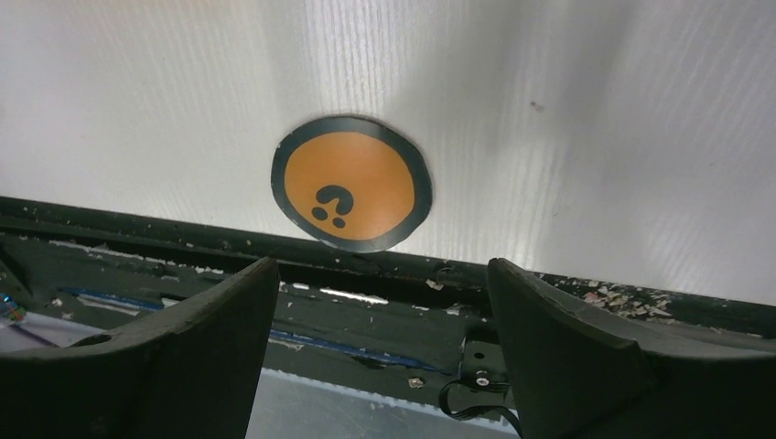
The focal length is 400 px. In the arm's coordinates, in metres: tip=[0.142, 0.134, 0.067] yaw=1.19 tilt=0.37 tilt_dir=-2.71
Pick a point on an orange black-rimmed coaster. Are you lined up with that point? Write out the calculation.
Orange black-rimmed coaster: at (351, 180)
Where the gripper would land: (417, 183)
Offset right in the image ≈ -0.034 m
Offset up in the image ≈ -0.003 m
Image right, in the arm's axes = (cos(yaw), sin(yaw)) = (cos(1.19), sin(1.19)) = (0.372, 0.928)
Image up, in the arm's axes = (-sin(yaw), cos(yaw)) = (-0.928, 0.372)
Move = offset right × image right + offset up × image up = -0.034 × (0.372, 0.928) + (-0.003) × (-0.928, 0.372) = (-0.010, -0.033) m
Goal = tip + move = (0.142, 0.134) + (-0.010, -0.033) = (0.132, 0.101) m
Distance to move = √((-0.010)² + (-0.033)²) = 0.034 m
Lined up (within 0.02 m)? 0.034 ≥ 0.02, so no
